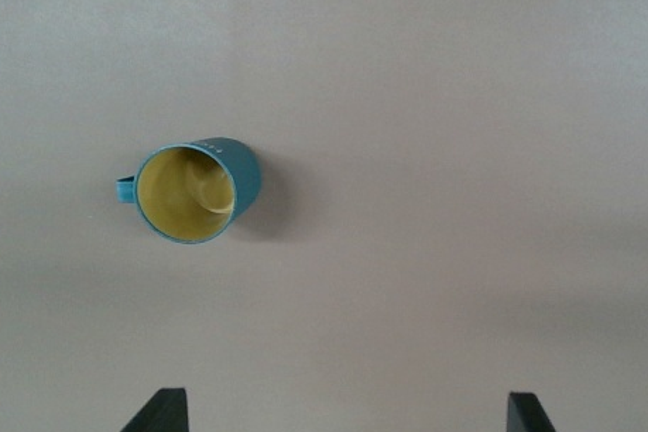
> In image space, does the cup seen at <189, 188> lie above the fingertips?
Yes.
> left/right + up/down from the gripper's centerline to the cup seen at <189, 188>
It needs 7.0in left and 1.3in up.
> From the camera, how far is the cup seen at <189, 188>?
The cup seen at <189, 188> sits about 20.6in away.
